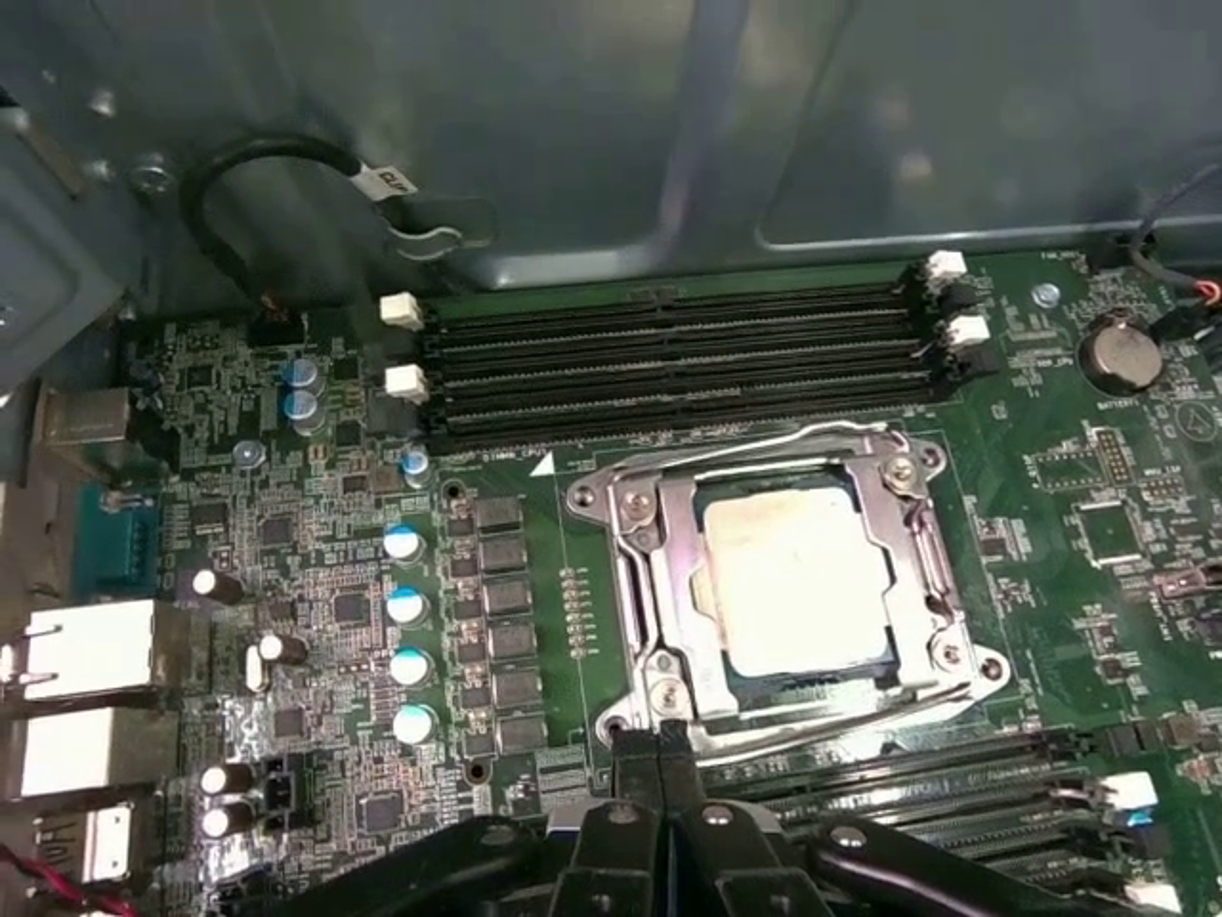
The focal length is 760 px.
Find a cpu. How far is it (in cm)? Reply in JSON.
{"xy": [791, 574], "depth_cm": 18.2}
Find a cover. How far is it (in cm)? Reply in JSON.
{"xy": [648, 553], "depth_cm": 18.6}
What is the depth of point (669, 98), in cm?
16.0
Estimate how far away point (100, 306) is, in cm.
14.7
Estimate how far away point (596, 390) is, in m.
0.200
